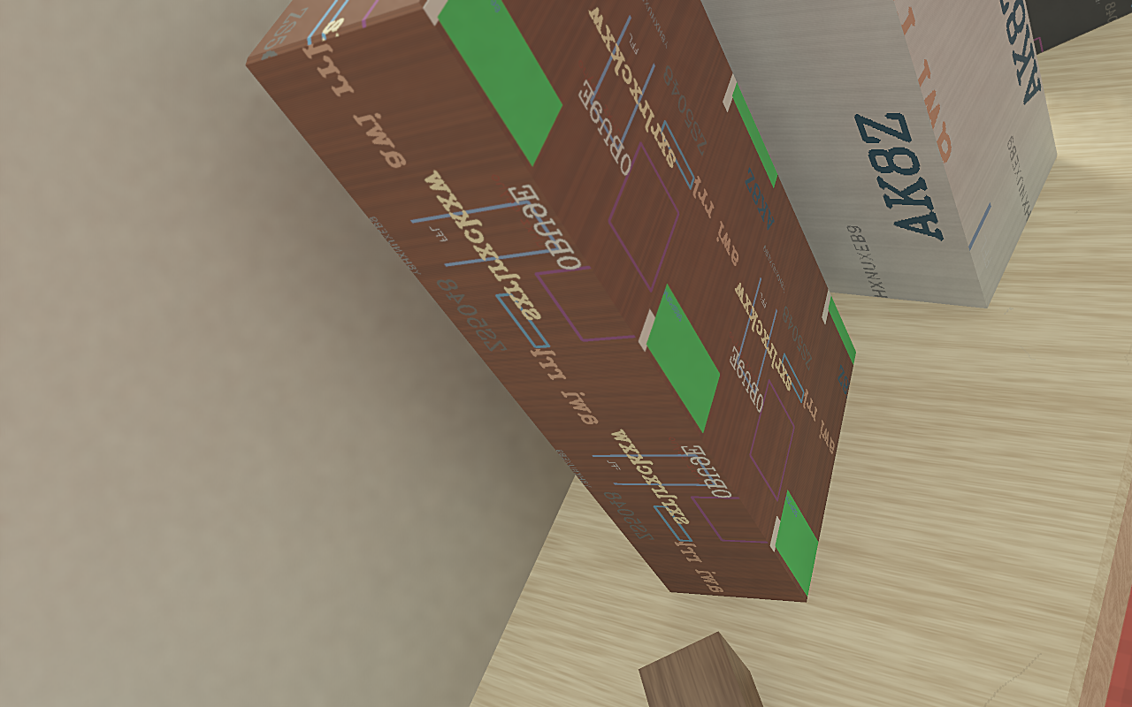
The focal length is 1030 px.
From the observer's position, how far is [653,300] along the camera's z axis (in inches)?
8.16

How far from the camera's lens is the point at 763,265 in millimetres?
256

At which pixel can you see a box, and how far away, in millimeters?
(598, 253), 190 millimeters

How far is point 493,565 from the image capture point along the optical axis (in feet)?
0.998

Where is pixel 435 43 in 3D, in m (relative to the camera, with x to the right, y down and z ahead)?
(-0.020, -0.047, 0.157)

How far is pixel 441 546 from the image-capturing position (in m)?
0.287

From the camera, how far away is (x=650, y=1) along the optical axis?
214mm

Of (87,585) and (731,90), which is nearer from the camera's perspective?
(87,585)

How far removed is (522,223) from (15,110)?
98 millimetres

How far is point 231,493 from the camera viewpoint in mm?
232

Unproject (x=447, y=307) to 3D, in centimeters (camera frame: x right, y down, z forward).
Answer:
(-2.4, -0.9, 21.3)

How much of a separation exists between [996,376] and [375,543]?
0.572 feet

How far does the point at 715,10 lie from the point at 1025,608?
164 millimetres

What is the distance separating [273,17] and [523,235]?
9.7 centimetres

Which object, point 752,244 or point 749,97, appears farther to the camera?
point 749,97

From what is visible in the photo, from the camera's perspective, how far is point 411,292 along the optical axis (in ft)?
0.905

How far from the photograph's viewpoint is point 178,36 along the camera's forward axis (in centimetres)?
21.9
